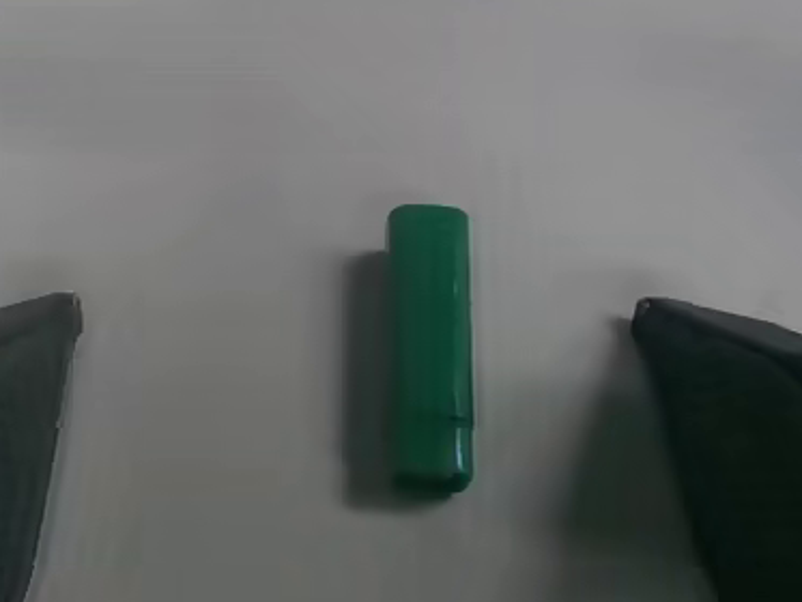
Measure longest side of the green cap. Tell me briefly.
Answer:
About 0.031 m.
How far back from the lens is the green cap? Tell me briefly.
Answer:
I'd estimate 0.094 m.
